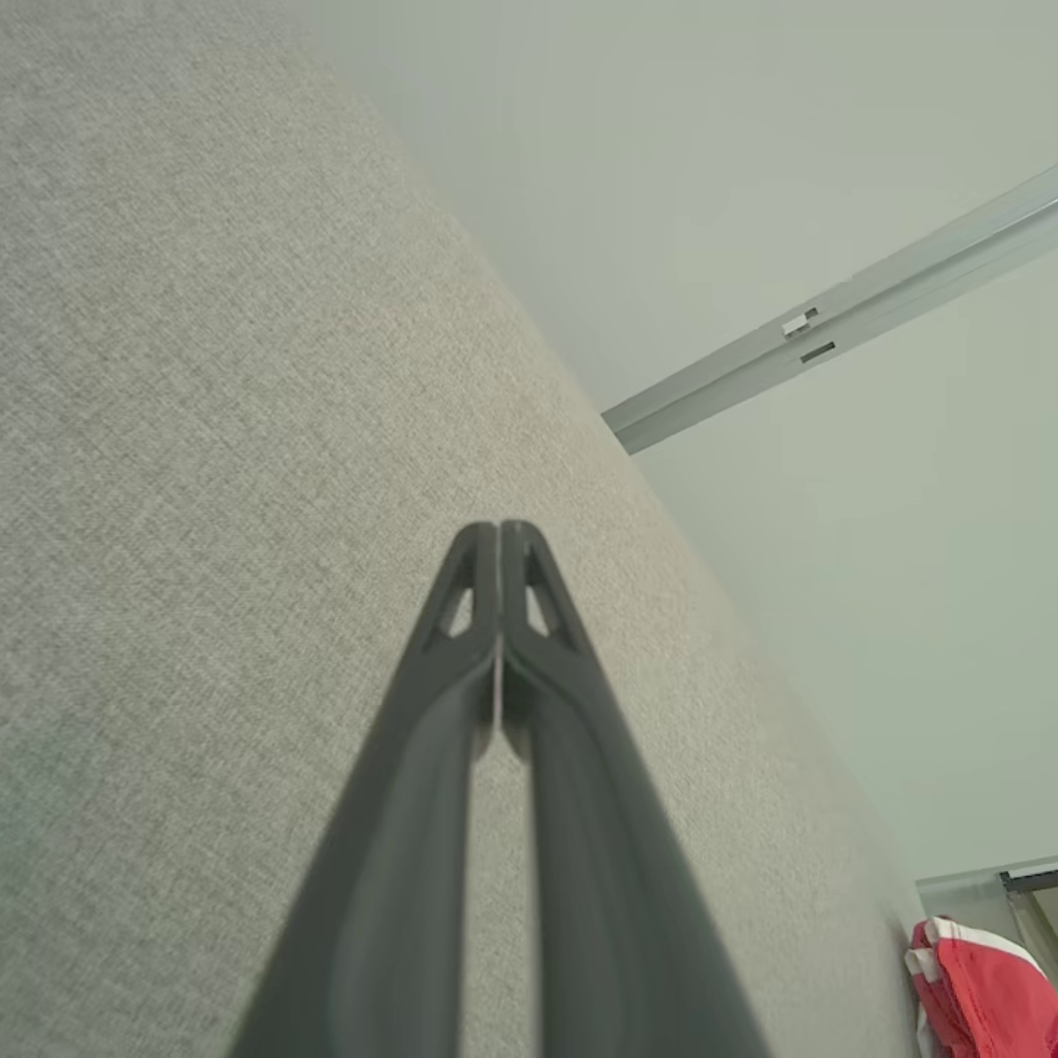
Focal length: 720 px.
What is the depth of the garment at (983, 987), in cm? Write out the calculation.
True size ≈ 9.2 cm
Endpoints: (914, 987), (1054, 987)
Size in the image = 1054 − 914 = 140 px
Depth = focal length × true size ÷ size in the image = 720 × 9.2 ÷ 140 = 47.3 cm
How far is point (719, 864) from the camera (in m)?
0.313
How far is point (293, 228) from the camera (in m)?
0.261
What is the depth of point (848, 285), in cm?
69.8
